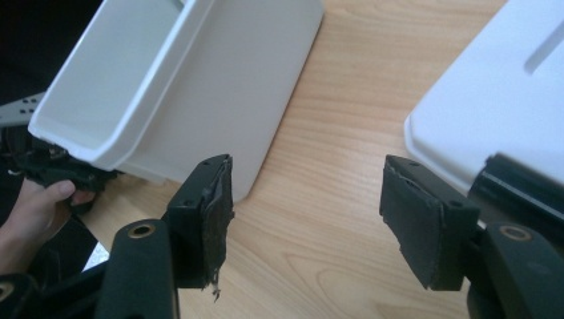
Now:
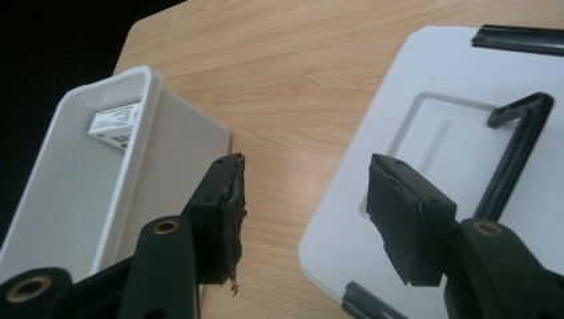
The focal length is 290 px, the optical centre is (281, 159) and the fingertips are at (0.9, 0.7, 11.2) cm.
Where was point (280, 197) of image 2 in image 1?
[379, 76]
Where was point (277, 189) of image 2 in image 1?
[377, 68]
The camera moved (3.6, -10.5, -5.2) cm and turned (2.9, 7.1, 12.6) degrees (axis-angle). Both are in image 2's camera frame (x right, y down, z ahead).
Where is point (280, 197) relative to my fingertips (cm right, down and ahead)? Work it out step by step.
Match in image 1: (379, 76)
Lens distortion: small
Corrected for the turn = (379, 76) rotated by (-2.9, -7.1, -12.6) degrees = (322, 79)
Parallax in y = 79 − 197 = -118 px
Pixels from centre = 79 − 159 = -80 px
Depth = (focal length × move down − pixels from centre × move ahead) ÷ parallax = (290 × (-10.5) − (-80) × (-5.2)) ÷ (-118) = (-3045 − 416) ÷ (-118) = -3461 ÷ (-118) = 29.3 cm
Right of the camera = (x − centre x) × depth ÷ focal length = (280 − 281) × 29.3 ÷ 290 = -0.1 cm
Down from the camera = (y − centre y) × depth ÷ focal length = (197 − 159) × 29.3 ÷ 290 = 3.8 cm
From the fingertips = (right, down, depth) − fingertips = (-0.1, 3.8, 29.3) − (0.9, 0.7, 11.2) = (-1.0, 3.1, 18.1) cm
Between the fingers? no
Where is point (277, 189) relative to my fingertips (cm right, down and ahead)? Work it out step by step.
Match in image 1: (377, 68)
Lens distortion: small
Corrected for the turn = (377, 68) rotated by (-2.9, -7.1, -12.6) degrees = (318, 72)
Parallax in y = 72 − 189 = -117 px
Pixels from centre = 72 − 159 = -87 px
Depth = (focal length × move down − pixels from centre × move ahead) ÷ parallax = (290 × (-10.5) − (-87) × (-5.2)) ÷ (-117) = (-3045 − 452.4) ÷ (-117) = -3497.4 ÷ (-117) = 29.9 cm
Right of the camera = (x − centre x) × depth ÷ focal length = (277 − 281) × 29.9 ÷ 290 = -0.4 cm
Down from the camera = (y − centre y) × depth ÷ focal length = (189 − 159) × 29.9 ÷ 290 = 3.1 cm
From the fingertips = (right, down, depth) − fingertips = (-0.4, 3.1, 29.9) − (0.9, 0.7, 11.2) = (-1.3, 2.4, 18.7) cm
Between the fingers? no
